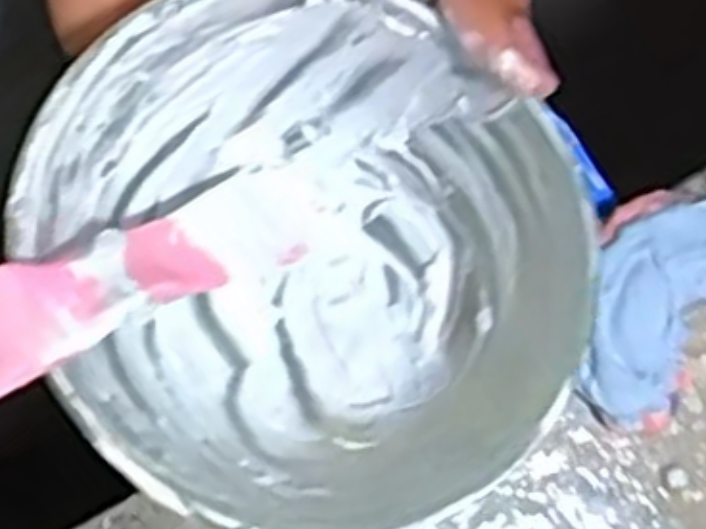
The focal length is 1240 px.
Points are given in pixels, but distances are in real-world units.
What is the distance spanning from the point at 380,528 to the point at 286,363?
92 millimetres

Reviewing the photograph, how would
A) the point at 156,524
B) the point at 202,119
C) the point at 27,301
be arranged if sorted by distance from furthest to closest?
the point at 156,524 > the point at 202,119 > the point at 27,301

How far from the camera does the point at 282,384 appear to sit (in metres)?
0.353

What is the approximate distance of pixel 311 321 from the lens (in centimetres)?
35.9

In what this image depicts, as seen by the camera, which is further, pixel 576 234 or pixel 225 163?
pixel 225 163

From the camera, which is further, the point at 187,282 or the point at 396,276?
the point at 396,276

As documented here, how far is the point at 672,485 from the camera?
0.400m

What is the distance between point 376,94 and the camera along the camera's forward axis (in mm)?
328

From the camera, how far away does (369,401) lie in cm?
34.7

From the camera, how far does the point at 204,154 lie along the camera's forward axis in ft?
1.122

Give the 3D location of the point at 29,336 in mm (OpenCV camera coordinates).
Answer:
(-68, 15, 263)

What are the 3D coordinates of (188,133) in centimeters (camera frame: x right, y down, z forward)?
(-4.3, -3.5, 33.1)

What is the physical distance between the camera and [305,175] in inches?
13.93

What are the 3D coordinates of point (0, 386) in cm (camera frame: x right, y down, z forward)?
(-7.0, 2.4, 25.1)

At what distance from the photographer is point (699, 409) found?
402 mm

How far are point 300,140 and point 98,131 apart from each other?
0.066 metres

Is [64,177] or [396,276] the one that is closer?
[64,177]

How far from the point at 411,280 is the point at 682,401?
0.107 m

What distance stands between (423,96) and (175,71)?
0.063 meters

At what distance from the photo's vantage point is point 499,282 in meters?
0.329

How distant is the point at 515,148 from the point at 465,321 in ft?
0.189

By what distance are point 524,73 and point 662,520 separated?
0.616 feet

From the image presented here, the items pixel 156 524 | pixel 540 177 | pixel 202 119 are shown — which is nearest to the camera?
pixel 540 177
